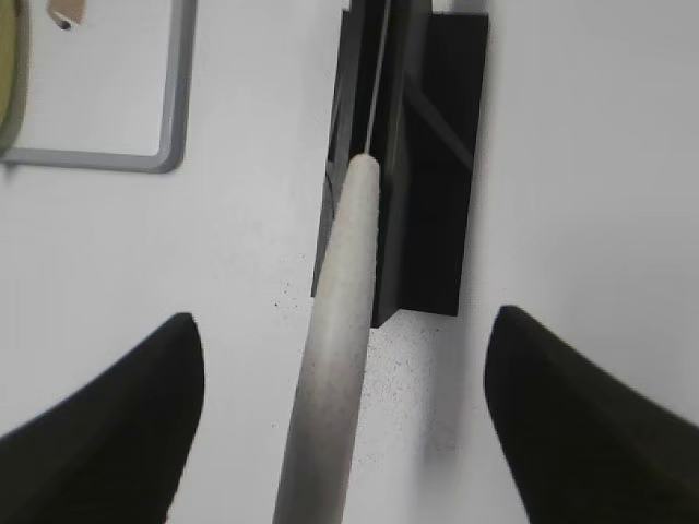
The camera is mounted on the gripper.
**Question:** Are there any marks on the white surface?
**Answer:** Yes, small dark specks are scattered on it near the black object.

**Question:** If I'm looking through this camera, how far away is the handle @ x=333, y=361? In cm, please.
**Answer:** 15 centimeters.

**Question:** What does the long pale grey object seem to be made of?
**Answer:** Probably plastic or rubber

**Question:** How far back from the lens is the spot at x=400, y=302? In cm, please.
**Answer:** 28 centimeters.

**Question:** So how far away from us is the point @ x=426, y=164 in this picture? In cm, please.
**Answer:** 27 centimeters.

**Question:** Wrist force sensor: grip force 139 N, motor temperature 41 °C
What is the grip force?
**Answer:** The grip force is 139 N.

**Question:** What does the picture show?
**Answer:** A long pale grey handle-like object with a thin rod at its tip lies over a black angular object on a white surface, between two dark gripper fingers.

